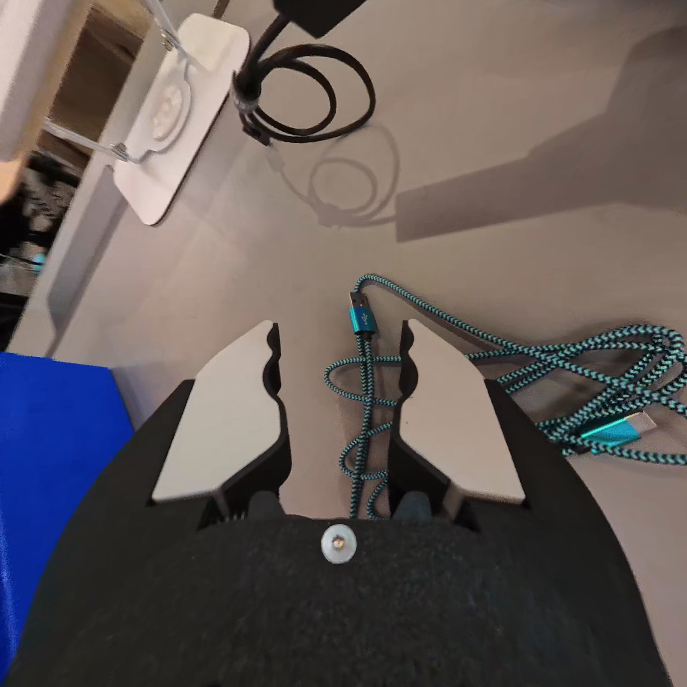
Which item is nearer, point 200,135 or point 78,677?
point 78,677

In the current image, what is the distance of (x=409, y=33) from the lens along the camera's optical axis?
0.198 m

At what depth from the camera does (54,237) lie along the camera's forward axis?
2123 mm

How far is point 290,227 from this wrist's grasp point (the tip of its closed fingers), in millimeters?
128

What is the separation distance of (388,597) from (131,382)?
1.216 ft

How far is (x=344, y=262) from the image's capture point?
0.202m

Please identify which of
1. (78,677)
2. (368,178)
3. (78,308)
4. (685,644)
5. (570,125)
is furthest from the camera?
(78,308)

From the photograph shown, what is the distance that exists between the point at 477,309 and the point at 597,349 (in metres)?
0.053

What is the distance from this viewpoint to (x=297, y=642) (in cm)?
3.9

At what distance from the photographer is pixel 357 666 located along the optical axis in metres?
0.037

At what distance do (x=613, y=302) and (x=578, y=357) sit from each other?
28 millimetres

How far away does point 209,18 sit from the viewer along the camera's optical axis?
323mm

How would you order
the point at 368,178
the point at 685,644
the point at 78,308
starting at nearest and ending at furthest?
the point at 685,644
the point at 368,178
the point at 78,308

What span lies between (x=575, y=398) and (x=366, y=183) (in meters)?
0.178

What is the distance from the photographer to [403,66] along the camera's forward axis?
0.198 m

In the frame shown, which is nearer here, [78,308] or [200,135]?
[200,135]

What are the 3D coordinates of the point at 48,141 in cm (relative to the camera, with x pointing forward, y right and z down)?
(106.1, -108.4, -74.2)

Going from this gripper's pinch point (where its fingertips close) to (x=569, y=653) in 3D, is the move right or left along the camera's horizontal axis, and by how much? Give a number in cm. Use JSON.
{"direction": "right", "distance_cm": 3.1}

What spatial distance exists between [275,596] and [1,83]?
13.25 inches

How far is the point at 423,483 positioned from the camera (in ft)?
0.223

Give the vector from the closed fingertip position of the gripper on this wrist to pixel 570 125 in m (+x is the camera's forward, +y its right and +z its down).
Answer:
(0.003, 0.116, -0.100)

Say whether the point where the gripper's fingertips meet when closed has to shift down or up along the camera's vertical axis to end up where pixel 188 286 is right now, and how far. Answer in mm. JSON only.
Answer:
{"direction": "up", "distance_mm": 48}

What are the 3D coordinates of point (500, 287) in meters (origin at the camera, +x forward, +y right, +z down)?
(0.152, 0.083, -0.029)

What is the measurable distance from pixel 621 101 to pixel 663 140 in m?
0.028

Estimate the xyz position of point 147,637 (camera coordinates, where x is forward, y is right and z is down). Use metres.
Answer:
(0.040, -0.027, 0.040)

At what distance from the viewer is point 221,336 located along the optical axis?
256 mm
